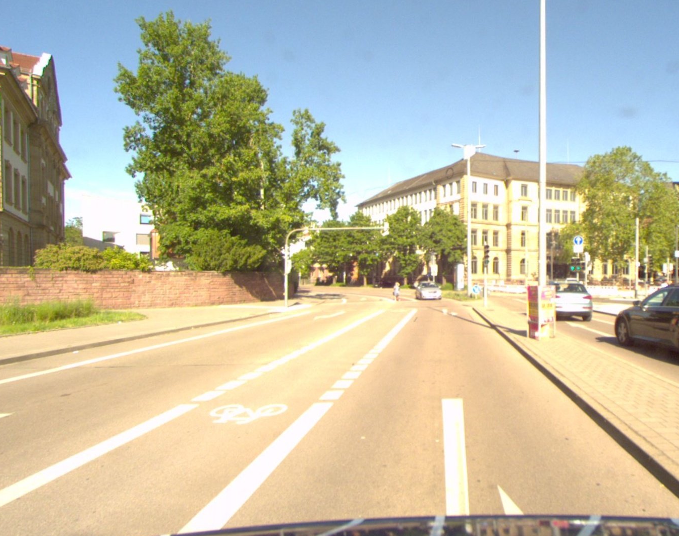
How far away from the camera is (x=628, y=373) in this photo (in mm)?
6472

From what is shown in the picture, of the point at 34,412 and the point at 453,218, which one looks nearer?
the point at 34,412

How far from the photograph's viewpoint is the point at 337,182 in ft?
131

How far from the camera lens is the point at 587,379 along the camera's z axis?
246 inches

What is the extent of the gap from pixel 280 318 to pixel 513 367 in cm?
1635

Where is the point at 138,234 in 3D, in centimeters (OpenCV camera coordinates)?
(-3206, -539, 8784)

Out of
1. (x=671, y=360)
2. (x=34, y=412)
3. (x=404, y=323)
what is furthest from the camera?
(x=404, y=323)

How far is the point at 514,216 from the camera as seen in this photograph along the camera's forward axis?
75024 mm

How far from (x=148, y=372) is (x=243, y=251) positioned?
76.1ft

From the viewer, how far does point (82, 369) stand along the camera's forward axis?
11.1 m

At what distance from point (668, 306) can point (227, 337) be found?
1306 cm

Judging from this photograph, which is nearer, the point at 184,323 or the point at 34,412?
the point at 34,412

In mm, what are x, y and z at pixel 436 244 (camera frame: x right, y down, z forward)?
(14816, -3430, 65732)

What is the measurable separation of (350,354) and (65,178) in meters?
69.9

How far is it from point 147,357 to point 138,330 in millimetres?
6186

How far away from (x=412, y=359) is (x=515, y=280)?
205 feet

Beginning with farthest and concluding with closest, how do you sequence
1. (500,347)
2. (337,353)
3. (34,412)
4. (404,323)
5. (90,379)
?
(404,323), (337,353), (500,347), (90,379), (34,412)

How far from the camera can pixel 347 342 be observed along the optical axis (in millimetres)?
13346

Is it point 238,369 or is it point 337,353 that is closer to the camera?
point 238,369

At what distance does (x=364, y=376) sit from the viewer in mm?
8322

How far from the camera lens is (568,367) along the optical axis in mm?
7261

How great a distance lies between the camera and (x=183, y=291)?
102ft

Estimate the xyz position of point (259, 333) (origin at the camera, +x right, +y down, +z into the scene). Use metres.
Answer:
(-2.53, 2.31, 17.10)
